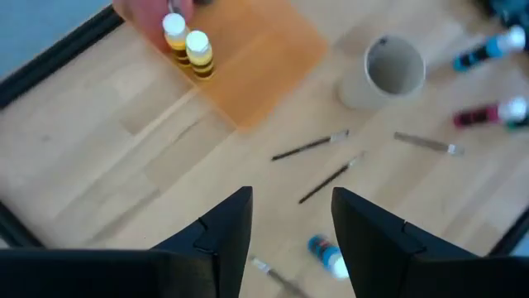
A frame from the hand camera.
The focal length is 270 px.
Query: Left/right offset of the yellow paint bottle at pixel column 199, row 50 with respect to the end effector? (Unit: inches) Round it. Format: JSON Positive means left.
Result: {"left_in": 4}
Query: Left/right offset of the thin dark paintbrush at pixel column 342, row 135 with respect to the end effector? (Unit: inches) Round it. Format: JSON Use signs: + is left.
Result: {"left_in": -5}
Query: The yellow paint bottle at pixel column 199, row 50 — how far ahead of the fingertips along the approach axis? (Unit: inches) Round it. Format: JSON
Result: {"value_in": 10}
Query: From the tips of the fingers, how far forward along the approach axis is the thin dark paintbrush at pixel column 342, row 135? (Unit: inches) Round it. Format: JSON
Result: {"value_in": 13}
